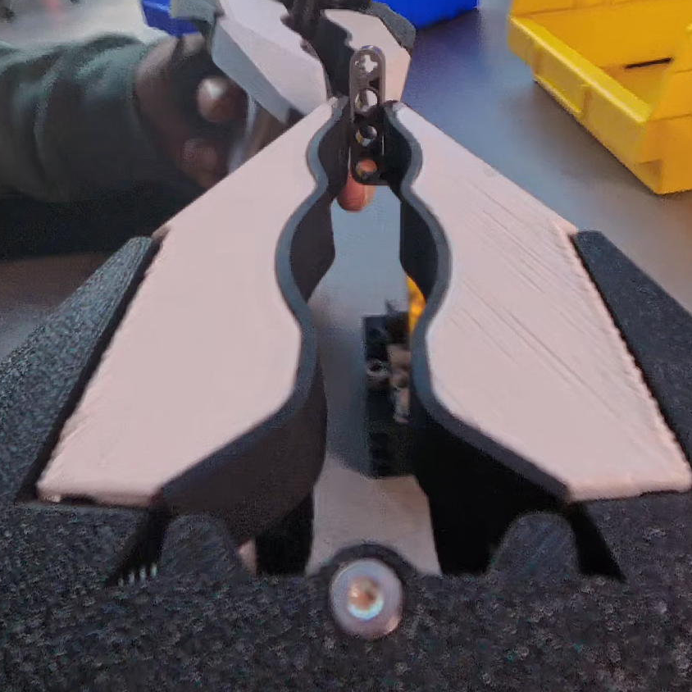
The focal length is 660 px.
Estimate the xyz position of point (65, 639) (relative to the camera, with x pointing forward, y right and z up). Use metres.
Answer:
(0.058, -0.021, -0.020)

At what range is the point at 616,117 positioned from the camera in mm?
332

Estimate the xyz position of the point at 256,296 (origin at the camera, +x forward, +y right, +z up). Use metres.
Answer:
(0.087, -0.011, 0.008)

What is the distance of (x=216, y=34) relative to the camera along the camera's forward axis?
19.0 cm

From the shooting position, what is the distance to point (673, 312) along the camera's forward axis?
3.28 inches

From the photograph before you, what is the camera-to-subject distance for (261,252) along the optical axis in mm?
93

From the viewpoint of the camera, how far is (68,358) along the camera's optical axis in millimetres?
81

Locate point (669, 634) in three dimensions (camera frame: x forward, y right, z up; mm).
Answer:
(56, 25, -20)

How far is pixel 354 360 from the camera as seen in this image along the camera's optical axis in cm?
28.8

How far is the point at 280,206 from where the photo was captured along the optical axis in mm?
100

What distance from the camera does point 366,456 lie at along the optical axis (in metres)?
0.254

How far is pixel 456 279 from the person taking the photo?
0.290ft
